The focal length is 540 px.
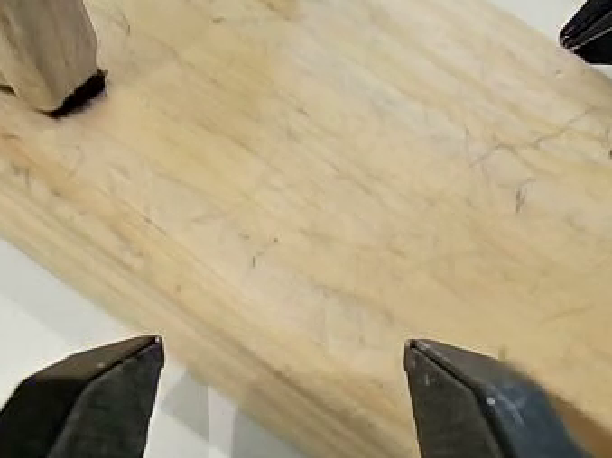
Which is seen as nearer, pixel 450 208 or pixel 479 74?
pixel 450 208

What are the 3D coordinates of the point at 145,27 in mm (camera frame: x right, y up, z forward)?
(-40, 49, 148)

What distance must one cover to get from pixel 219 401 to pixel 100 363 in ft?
0.16

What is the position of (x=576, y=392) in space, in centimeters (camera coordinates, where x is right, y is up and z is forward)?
(5.7, -3.4, 11.2)

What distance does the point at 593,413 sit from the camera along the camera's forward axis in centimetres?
11.0

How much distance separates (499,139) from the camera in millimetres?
149

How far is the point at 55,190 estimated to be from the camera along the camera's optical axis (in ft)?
0.37

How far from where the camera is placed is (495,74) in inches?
6.92

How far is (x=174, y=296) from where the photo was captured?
109 millimetres

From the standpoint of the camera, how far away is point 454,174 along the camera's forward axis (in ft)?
0.45

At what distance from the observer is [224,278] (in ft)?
0.36

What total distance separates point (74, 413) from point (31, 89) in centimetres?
8.0

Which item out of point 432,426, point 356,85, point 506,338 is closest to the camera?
point 432,426

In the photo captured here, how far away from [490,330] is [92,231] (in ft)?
0.27

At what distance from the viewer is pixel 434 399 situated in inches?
3.23

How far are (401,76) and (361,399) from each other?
9.2 centimetres

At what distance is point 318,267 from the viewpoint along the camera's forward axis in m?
0.12

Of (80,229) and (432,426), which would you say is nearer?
(432,426)

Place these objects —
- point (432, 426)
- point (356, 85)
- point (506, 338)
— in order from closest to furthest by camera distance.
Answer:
point (432, 426) → point (506, 338) → point (356, 85)

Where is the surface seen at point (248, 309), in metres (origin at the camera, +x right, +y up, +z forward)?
(-0.012, -0.016, 0.107)

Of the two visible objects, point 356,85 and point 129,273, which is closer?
point 129,273

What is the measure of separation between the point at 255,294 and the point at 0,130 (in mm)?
63
